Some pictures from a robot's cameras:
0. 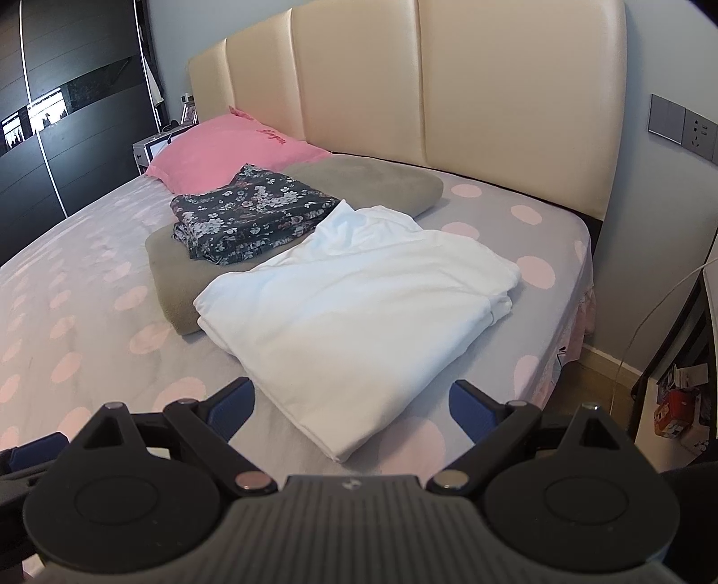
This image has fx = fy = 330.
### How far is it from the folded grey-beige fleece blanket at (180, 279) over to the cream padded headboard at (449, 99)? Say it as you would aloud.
Seven hundred one millimetres.

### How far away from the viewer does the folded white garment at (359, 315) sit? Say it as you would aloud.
Three hundred fifty-three millimetres.

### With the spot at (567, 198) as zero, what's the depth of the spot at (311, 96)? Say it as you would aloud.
Three hundred forty millimetres.

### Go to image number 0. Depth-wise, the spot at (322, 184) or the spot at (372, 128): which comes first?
The spot at (322, 184).

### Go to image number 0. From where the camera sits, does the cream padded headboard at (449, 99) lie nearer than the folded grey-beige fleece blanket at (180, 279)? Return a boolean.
False

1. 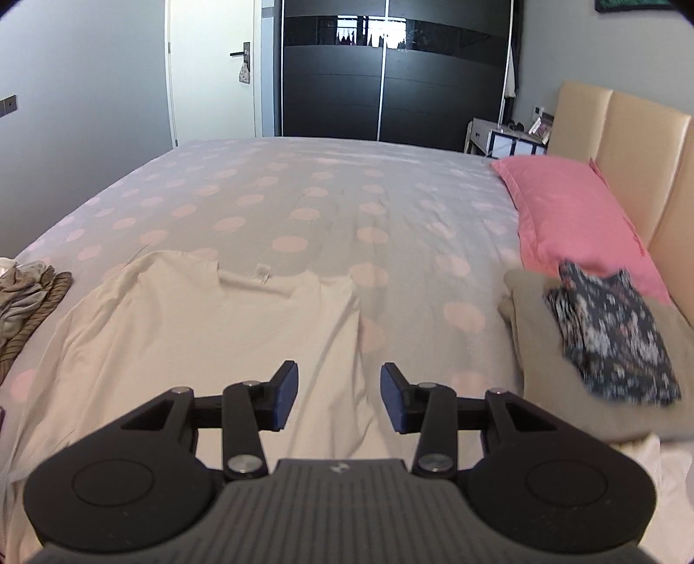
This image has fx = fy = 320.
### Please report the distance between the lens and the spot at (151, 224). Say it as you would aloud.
Seven hundred thirty-two millimetres.

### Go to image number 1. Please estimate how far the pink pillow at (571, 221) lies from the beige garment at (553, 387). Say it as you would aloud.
Five hundred sixty-three millimetres.

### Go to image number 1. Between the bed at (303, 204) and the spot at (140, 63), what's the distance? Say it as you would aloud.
Two thousand two hundred three millimetres.

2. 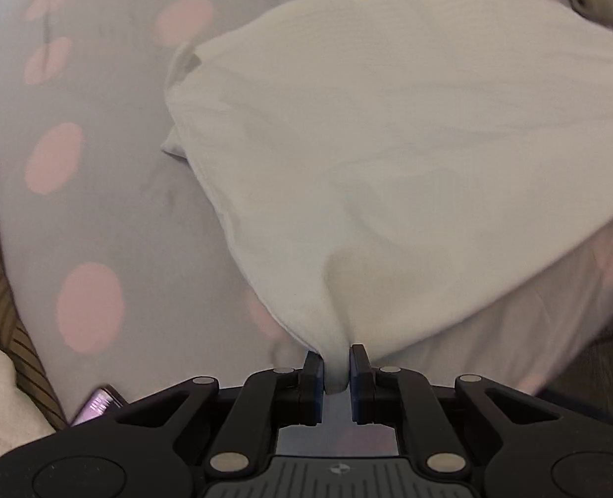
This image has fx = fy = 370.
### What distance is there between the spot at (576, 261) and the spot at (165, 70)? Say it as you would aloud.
Four hundred thirty-five millimetres.

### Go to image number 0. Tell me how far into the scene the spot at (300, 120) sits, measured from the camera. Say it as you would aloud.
One thousand fifty-two millimetres.

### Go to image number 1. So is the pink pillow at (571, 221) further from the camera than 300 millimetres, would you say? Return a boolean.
True

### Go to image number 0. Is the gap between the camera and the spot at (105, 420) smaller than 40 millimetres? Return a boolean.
False

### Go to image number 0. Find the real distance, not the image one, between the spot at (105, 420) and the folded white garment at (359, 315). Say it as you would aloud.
Two hundred ninety-five millimetres.

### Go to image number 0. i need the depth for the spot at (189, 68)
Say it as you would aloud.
One thousand three hundred twenty-two millimetres.

